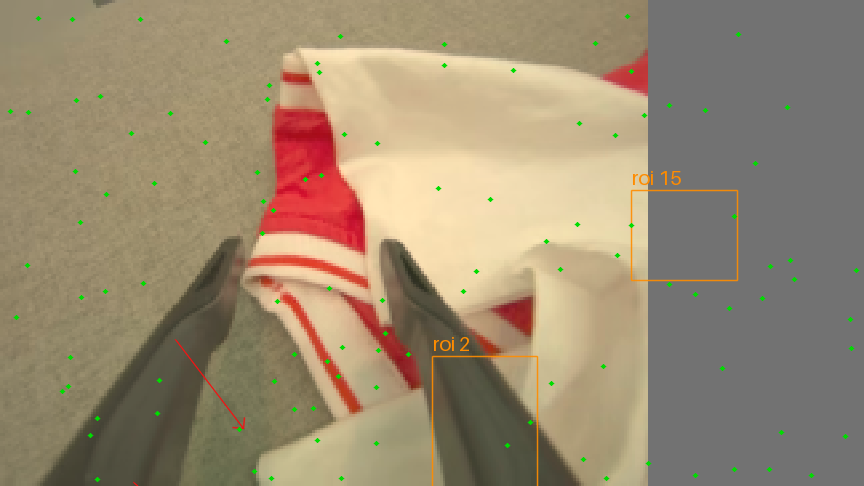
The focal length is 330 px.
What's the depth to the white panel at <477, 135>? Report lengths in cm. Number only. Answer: 11.6
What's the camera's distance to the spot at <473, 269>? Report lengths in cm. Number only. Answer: 10.2
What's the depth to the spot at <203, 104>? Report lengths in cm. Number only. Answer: 14.6
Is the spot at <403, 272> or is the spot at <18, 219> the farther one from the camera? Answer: spot at <18, 219>
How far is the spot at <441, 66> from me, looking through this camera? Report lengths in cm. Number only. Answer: 10.4
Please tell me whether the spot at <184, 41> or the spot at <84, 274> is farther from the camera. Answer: spot at <184, 41>
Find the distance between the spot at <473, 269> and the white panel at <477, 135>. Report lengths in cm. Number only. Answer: 4.8
